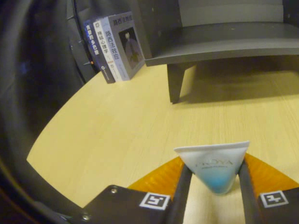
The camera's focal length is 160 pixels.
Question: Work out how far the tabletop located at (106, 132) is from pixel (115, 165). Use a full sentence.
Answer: As the crow flies, the tabletop located at (106, 132) to pixel (115, 165) is 11.1 centimetres.

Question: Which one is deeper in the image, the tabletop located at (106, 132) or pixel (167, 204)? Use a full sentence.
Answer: Between the tabletop located at (106, 132) and pixel (167, 204), the one that lies farther from the camera is the tabletop located at (106, 132).

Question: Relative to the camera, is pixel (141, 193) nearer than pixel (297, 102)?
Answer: yes

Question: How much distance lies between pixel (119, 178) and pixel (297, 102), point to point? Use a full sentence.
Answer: Pixel (119, 178) and pixel (297, 102) sit about 37.9 centimetres from each other.

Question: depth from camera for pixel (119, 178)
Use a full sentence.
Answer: The range from the camera to pixel (119, 178) is 25.9 centimetres.

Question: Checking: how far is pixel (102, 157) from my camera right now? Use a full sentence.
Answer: Looking through the camera, pixel (102, 157) is about 31.4 centimetres away.

